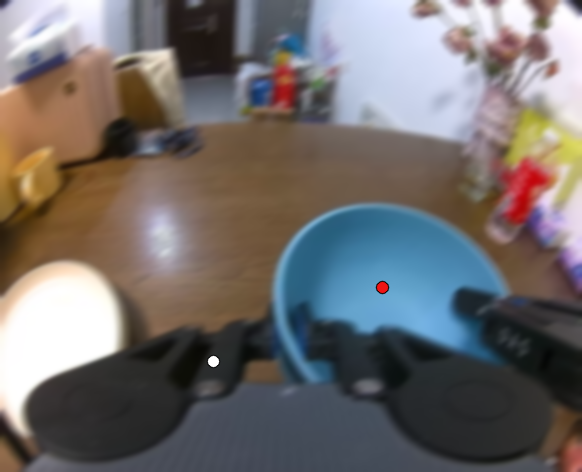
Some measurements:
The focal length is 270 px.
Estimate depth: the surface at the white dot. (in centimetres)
About 6.9 cm.
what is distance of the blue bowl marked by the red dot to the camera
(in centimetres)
About 20.2 cm.
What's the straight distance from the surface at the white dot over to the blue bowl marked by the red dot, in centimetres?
About 16.2 cm.
